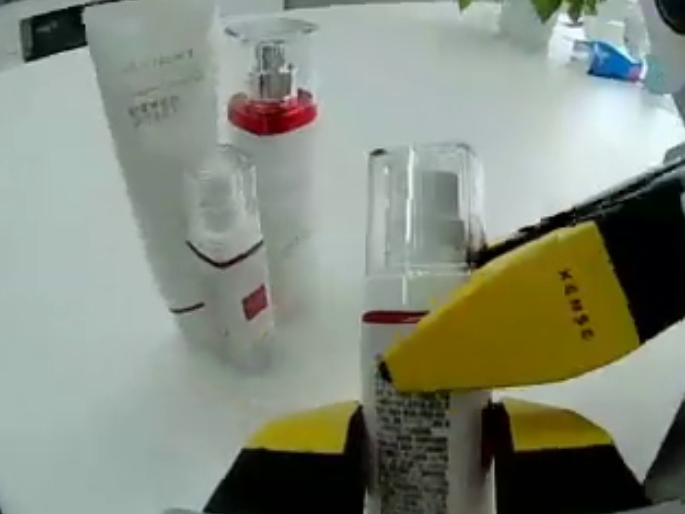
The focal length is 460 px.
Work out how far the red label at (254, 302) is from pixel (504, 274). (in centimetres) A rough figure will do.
16 centimetres.
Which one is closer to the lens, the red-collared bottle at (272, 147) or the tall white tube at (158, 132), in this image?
The tall white tube.
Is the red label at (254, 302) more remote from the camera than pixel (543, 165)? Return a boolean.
False
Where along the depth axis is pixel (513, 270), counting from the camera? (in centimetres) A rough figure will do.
8 centimetres.
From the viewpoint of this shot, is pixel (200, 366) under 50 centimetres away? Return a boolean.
True
